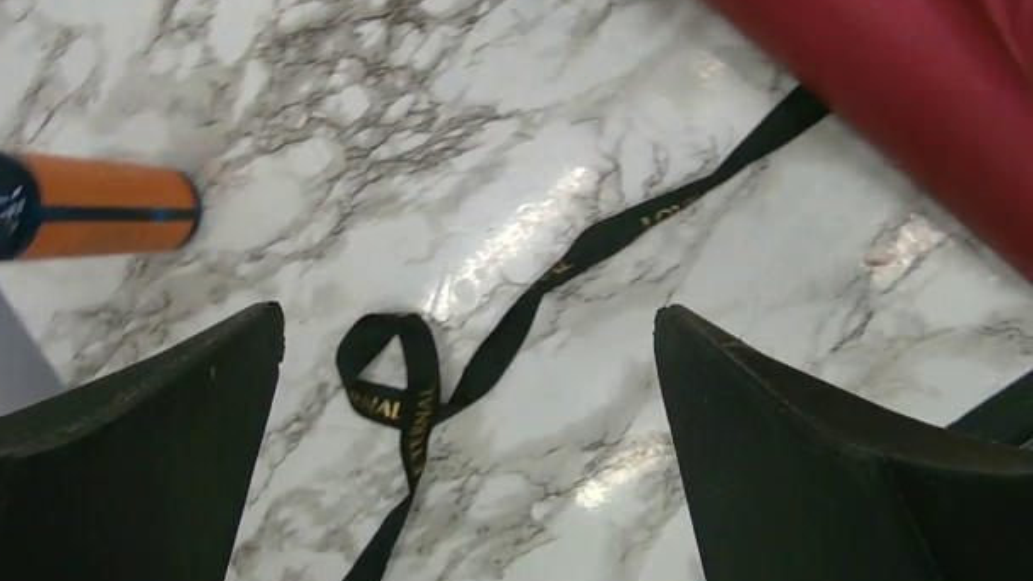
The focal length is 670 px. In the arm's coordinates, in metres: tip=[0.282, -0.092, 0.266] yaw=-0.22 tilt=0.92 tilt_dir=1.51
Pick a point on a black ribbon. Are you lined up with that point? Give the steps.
Black ribbon: at (412, 408)
Where the gripper would land if lowered straight down: (569, 276)
Gap right in the picture: about -0.092 m
Gap up in the picture: about -0.078 m
Picture right, in the arm's axes = (cos(yaw), sin(yaw)) = (cos(-0.22), sin(-0.22)) = (0.976, -0.218)
Picture up, in the arm's axes = (-sin(yaw), cos(yaw)) = (0.218, 0.976)
Move = gap right * picture right + gap up * picture up = -0.092 * (0.976, -0.218) + (-0.078) * (0.218, 0.976) = (-0.107, -0.056) m
Target = tip + move = (0.282, -0.092) + (-0.107, -0.056) = (0.175, -0.148) m
Length of the move = sqrt((-0.107)^2 + (-0.056)^2) = 0.121 m
Lined up (within 0.02 m)? 0.121 >= 0.02, so no
